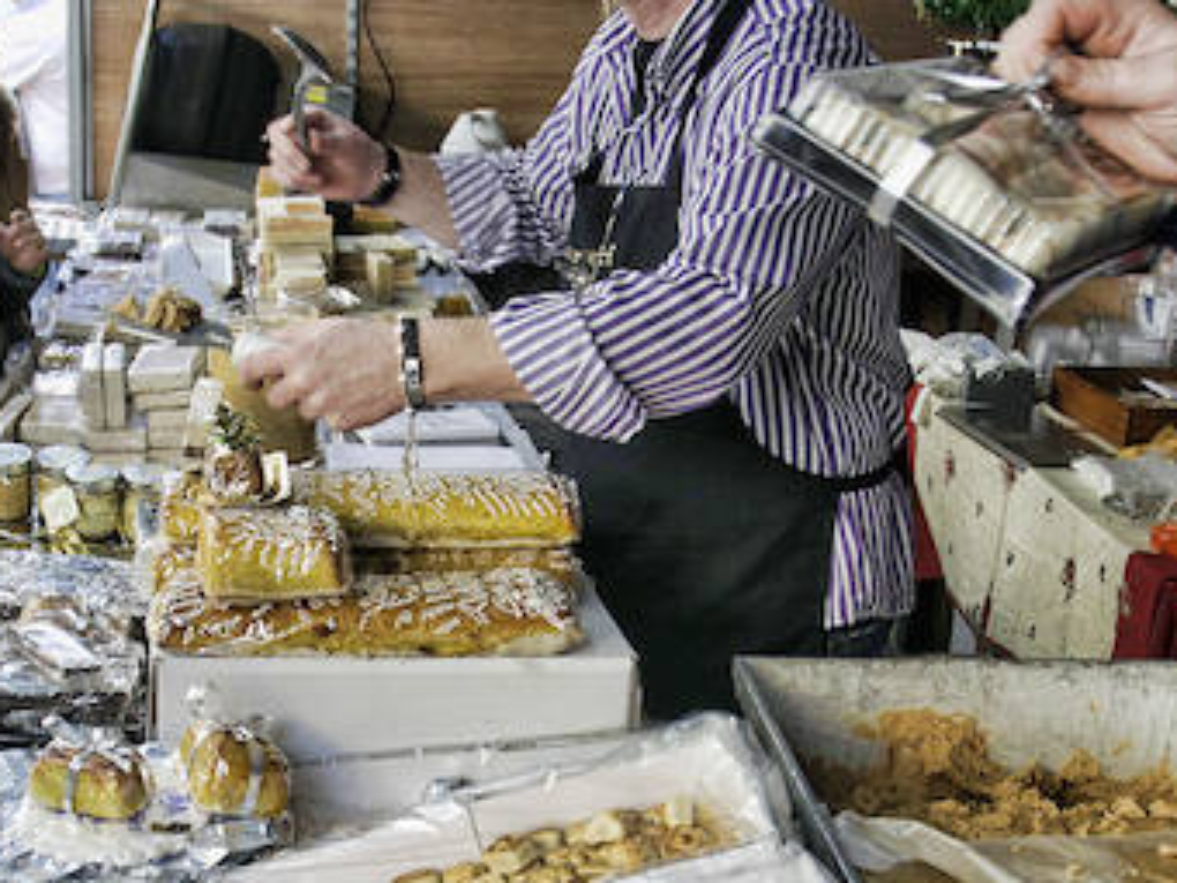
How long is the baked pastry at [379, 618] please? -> 0.39 m.
